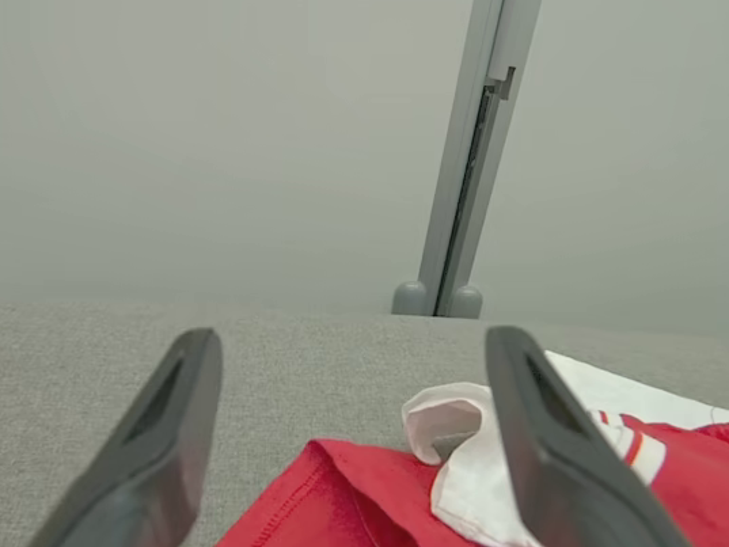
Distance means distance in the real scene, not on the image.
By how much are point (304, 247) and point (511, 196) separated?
242 mm

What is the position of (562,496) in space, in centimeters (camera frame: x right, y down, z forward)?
(2.3, 2.6, 7.8)

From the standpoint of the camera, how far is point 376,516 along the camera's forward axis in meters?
0.273

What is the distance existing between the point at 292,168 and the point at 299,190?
2.6cm

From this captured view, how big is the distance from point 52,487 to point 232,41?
0.482 m

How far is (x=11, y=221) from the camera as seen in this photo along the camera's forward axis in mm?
692

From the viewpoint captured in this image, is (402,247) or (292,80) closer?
(292,80)

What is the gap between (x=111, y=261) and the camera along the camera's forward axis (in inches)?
28.65

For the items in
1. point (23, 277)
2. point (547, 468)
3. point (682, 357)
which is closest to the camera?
point (547, 468)

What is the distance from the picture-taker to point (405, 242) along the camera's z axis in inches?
30.34

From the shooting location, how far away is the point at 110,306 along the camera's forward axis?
0.425 metres

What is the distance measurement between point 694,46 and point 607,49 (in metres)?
0.098

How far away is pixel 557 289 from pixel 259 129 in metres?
0.412

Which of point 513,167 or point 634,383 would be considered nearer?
point 634,383

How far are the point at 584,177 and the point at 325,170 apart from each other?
11.69 inches

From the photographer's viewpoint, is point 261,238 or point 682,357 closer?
point 682,357

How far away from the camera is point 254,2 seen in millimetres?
625

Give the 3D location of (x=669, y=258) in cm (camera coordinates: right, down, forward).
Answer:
(37.8, -1.8, 82.6)

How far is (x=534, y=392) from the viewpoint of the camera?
0.090 m

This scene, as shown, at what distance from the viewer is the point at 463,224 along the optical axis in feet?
2.557

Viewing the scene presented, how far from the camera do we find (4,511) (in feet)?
0.839

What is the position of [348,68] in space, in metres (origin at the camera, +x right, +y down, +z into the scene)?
(-0.017, -0.205, 0.668)

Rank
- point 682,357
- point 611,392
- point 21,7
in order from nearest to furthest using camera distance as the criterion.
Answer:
point 611,392 → point 682,357 → point 21,7
